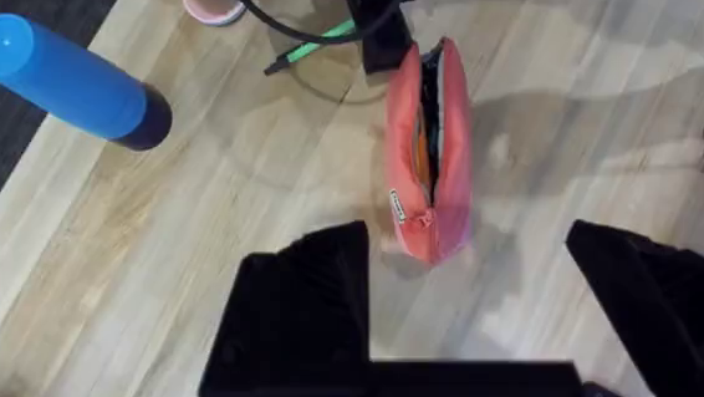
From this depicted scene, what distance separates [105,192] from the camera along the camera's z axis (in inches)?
21.61

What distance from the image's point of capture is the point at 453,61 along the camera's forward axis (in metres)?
0.443

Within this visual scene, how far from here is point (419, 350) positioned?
493 millimetres

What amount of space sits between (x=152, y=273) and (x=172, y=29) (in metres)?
0.297

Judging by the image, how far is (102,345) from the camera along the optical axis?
0.526 metres

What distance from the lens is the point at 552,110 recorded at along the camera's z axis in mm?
513

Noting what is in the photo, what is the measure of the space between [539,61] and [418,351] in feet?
1.176

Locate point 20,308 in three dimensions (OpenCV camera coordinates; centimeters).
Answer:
(-38.7, 12.8, 54.0)

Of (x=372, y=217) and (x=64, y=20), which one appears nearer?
(x=372, y=217)

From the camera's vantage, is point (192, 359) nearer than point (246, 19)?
Yes

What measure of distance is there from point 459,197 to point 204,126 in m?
0.312

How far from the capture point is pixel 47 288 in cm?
54.0

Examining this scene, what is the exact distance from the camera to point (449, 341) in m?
0.491

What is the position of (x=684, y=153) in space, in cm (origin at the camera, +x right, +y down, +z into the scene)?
(37.1, -5.0, 49.4)

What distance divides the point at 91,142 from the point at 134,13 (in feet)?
0.559

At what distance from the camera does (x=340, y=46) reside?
0.544m

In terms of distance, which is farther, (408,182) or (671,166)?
(671,166)

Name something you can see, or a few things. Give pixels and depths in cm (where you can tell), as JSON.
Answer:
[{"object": "pink pouch", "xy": [429, 147], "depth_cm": 46.4}, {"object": "blue cylinder", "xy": [65, 79], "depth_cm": 39.8}, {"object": "green pen", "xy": [314, 45]}]
